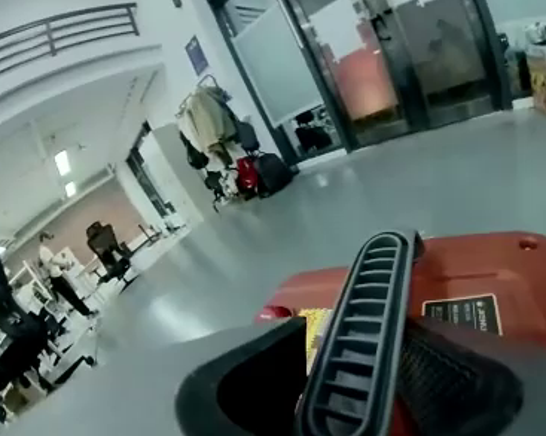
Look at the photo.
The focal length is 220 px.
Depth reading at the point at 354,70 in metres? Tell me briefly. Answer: About 1.91 metres from the camera.
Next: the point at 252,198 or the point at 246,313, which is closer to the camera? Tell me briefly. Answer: The point at 246,313 is nearer.
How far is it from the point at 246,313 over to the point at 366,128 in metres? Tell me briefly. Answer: They're about 2.18 metres apart.
